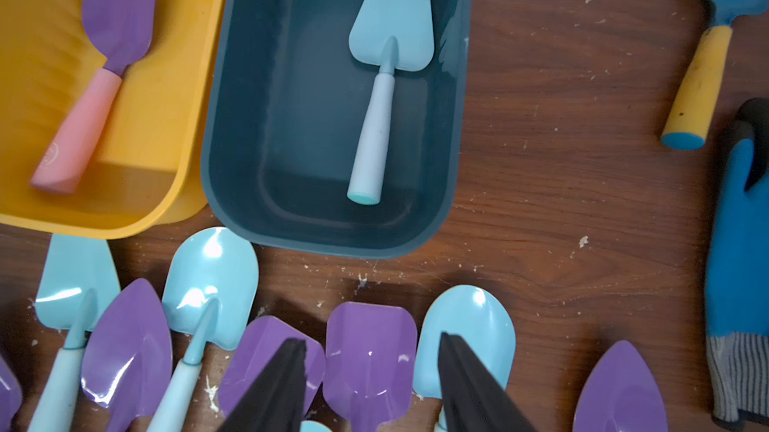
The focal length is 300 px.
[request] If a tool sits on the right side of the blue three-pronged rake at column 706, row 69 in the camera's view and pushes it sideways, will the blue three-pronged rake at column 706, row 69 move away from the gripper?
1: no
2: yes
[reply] 1: no
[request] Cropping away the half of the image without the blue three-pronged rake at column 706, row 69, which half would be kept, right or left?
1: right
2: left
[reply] 1: right
